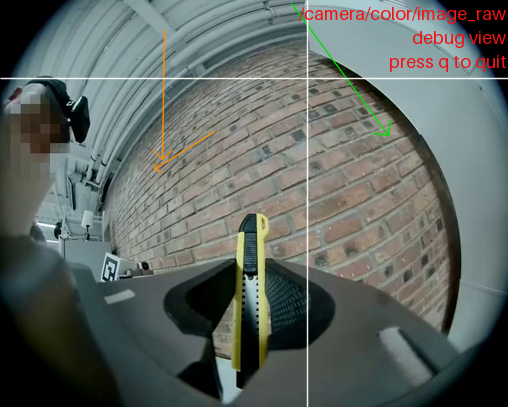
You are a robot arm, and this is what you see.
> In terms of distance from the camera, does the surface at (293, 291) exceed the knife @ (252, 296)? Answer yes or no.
no
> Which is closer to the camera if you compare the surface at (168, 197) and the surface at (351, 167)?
the surface at (351, 167)
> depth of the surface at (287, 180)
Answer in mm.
That's 331 mm.
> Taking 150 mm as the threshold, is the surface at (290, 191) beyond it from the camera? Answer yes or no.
yes
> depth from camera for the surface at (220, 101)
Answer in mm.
Roughly 509 mm from the viewpoint.
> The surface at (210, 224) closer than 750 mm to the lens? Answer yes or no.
yes
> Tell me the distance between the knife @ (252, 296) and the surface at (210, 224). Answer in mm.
I'd say 331 mm.
